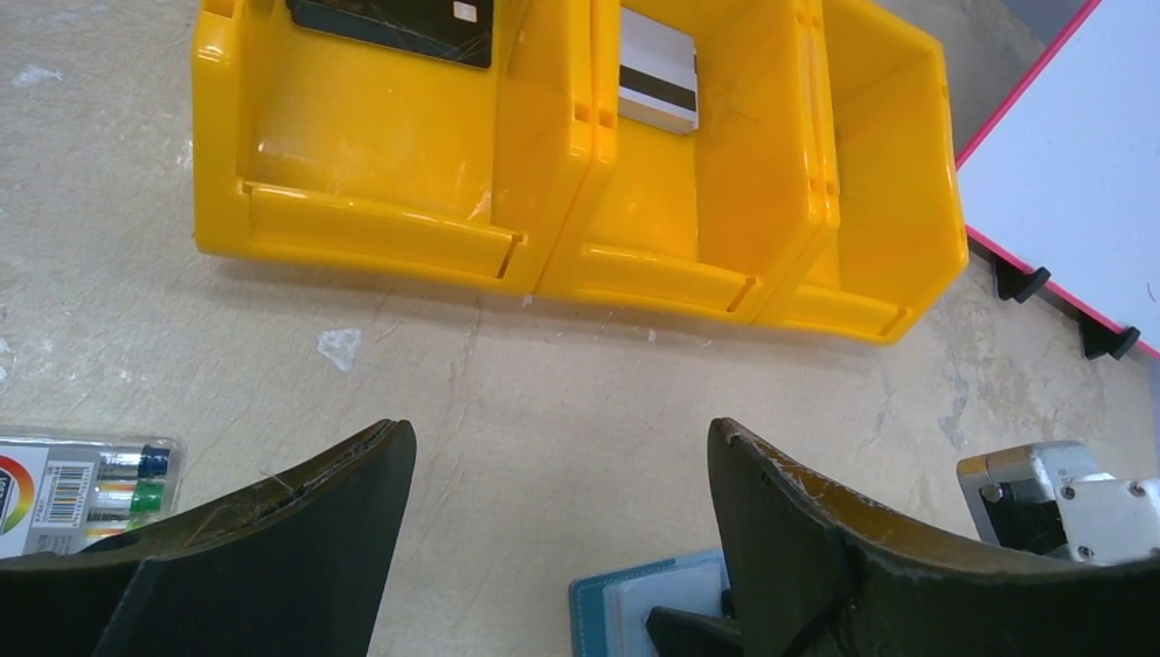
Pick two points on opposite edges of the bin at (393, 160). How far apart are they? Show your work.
Actual size ≈ 12.2 cm
Edges: (194, 146), (591, 146)
Apparent size = 591 − 194 = 397 px
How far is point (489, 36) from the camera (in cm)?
28.0
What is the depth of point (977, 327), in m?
0.461
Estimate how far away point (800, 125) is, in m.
0.269
